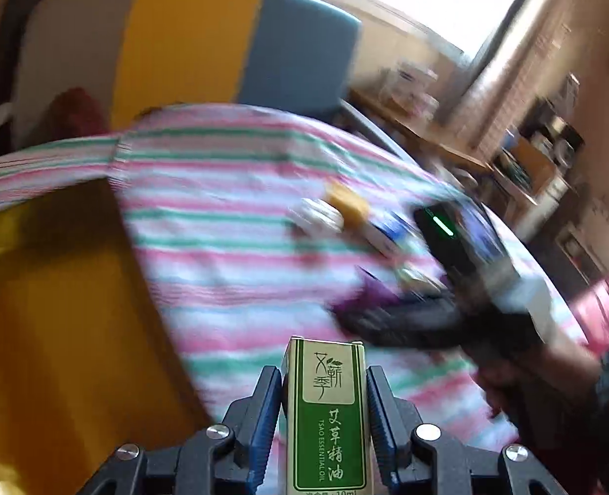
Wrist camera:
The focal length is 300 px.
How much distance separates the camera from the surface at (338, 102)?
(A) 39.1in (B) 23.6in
(A) 39.1in
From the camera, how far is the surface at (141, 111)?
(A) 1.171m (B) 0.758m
(B) 0.758m
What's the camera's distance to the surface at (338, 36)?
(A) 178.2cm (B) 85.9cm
(B) 85.9cm
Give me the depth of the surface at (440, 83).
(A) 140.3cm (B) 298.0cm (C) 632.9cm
(A) 140.3cm
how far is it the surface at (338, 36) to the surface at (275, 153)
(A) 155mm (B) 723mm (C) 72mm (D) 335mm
(B) 723mm
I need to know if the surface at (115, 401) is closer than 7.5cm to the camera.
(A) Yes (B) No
(B) No
